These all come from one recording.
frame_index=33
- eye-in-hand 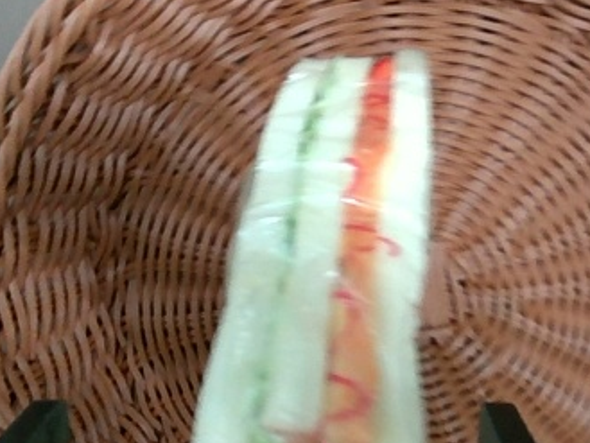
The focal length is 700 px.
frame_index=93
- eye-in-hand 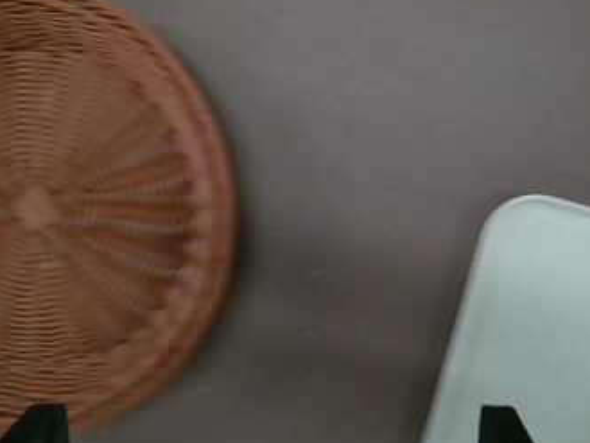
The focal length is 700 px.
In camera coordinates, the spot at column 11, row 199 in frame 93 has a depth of 49 cm.
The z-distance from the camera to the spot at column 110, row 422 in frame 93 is 51 cm.
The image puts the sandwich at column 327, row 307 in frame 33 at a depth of 16 cm.
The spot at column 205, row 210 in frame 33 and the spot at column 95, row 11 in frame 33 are 8 cm apart.
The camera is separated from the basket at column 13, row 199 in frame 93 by 49 cm.
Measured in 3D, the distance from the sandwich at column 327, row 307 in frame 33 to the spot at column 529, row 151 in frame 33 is 12 cm.
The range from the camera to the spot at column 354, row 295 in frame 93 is 48 cm.
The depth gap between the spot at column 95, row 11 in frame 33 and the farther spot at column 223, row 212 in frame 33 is 5 cm.
